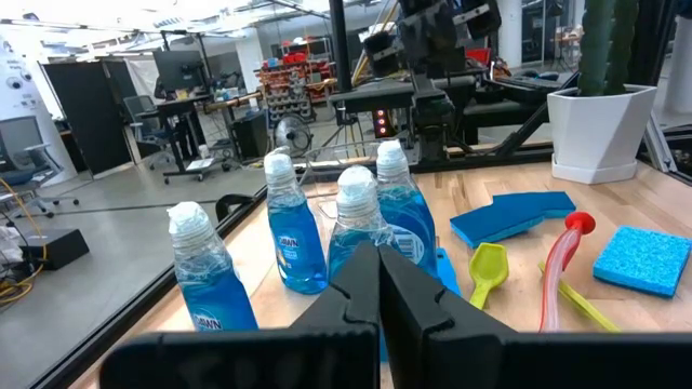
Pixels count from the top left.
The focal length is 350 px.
the blue sponge at (642, 258) lateral offset ... 276 millimetres to the right.
lateral correction for the blue brush at (498, 220) ... Right.
up/down move to align with the blue sponge at (642, 258) (tool frame) ... 115 millimetres down.
TCP to the blue sponge at (642, 258) along tool axis ... 202 millimetres.
